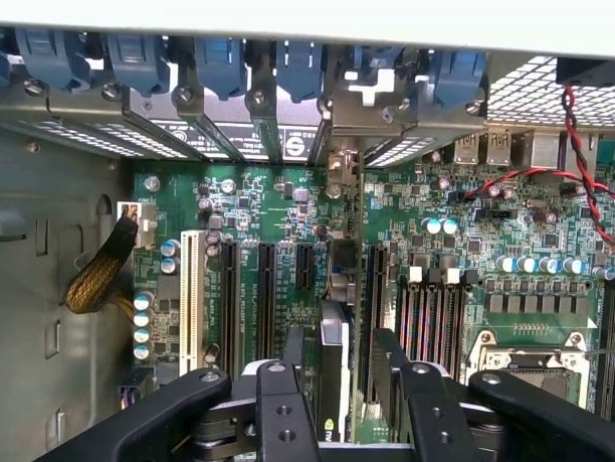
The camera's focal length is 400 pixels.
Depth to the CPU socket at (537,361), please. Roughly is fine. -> It's roughly 23 centimetres from the lens.
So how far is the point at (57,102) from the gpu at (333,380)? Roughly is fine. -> 14 centimetres
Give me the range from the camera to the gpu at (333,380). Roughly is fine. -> Close to 17 centimetres.
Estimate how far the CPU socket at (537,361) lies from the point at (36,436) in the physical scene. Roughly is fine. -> That's roughly 25 centimetres.
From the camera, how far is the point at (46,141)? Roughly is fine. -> About 15 centimetres.
